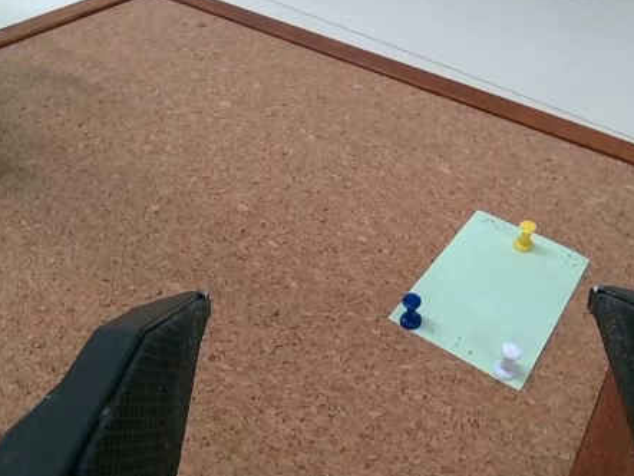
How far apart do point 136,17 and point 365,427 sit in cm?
31.6

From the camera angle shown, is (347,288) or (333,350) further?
(347,288)

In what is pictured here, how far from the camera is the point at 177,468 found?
0.08 m

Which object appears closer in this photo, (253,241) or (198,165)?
(253,241)

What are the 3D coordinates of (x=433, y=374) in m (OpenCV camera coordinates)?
(0.038, 0.045, 0.180)

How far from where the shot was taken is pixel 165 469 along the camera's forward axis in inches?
3.07

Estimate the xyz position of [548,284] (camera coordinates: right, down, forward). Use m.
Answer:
(0.089, 0.018, 0.211)

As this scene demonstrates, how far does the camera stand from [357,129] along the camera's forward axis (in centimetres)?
28.5

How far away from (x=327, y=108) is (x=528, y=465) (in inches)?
7.97

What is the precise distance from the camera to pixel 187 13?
383 mm

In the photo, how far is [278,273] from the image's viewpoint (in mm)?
211

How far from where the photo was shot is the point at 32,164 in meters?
0.26

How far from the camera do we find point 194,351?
0.09 metres

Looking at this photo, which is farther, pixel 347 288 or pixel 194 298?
pixel 347 288

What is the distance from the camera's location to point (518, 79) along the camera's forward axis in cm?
35.4

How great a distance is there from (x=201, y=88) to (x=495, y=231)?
17.6 cm

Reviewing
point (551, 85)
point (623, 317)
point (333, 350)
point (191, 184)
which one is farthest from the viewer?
point (551, 85)

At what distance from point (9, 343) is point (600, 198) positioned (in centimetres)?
24.5

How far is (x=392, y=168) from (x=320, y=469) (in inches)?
5.82

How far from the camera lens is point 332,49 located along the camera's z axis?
348 mm

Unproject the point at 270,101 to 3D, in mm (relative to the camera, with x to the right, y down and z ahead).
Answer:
(-24, -72, 303)

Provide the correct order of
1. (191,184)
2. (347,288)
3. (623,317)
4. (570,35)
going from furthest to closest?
(570,35) → (191,184) → (347,288) → (623,317)

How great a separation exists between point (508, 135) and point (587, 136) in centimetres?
4.1
